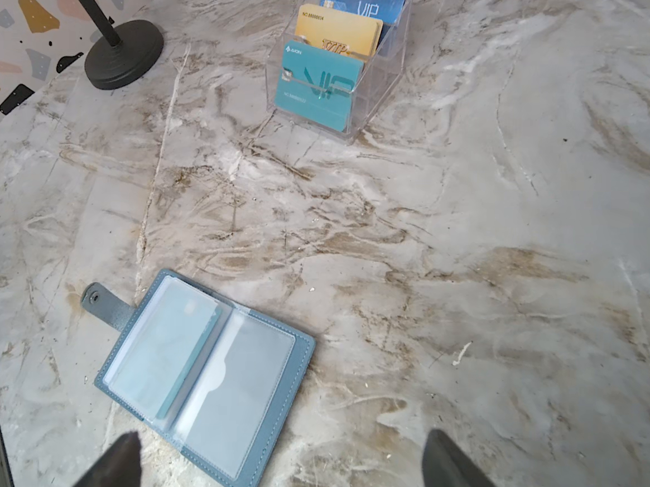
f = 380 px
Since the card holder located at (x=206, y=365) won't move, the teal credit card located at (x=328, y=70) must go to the left in the image to meet it.
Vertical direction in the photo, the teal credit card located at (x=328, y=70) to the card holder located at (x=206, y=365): down.
